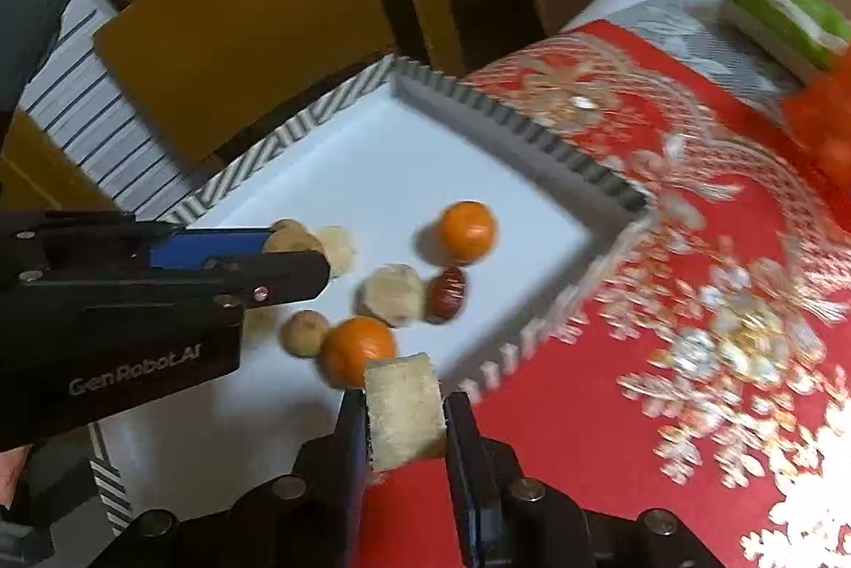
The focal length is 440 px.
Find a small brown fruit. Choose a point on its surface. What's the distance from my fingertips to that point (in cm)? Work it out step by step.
Where the fingertips would meet: pixel (402, 409), depth: about 12.9 cm
Small brown fruit: pixel (305, 335), depth: about 22.2 cm
Ahead = object depth - fingertip depth = 22.2 - 12.9 = 9.3 cm
Right of the fingertips: about -4.9 cm
Down from the fingertips: about -1.3 cm
Total distance = sqrt(ahead^2 + right^2 + down^2) = sqrt(9.3^2 + (-4.9)^2 + (-1.3)^2) = 10.6 cm
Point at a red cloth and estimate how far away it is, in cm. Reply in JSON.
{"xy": [731, 369], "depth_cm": 17.2}
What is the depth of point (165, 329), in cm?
8.7
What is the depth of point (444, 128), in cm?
29.7
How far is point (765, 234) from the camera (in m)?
0.196
